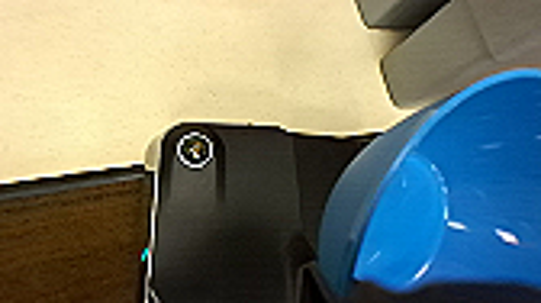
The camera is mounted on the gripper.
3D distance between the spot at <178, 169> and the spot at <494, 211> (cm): 39.8
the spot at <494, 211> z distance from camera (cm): 17.1
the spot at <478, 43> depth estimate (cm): 80.3
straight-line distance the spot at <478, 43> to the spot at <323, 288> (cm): 95.6
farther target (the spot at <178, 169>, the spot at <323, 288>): spot at <178, 169>
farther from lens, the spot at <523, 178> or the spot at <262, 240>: spot at <262, 240>
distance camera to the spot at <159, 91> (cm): 70.4
